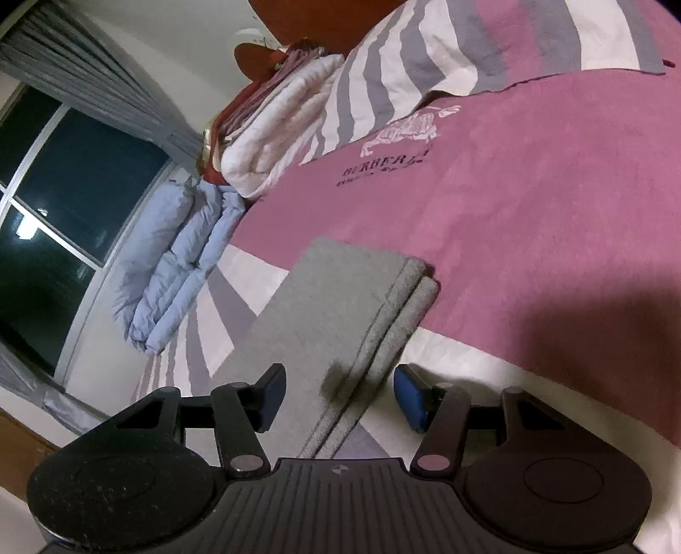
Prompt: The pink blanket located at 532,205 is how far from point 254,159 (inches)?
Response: 30.6 in

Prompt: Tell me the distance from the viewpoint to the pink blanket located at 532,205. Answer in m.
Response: 0.145 m

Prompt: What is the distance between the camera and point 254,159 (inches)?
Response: 30.5 in

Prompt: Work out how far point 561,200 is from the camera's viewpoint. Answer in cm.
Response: 13.1 cm

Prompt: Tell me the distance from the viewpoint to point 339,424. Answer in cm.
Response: 16.0 cm

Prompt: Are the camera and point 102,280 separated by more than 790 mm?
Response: yes

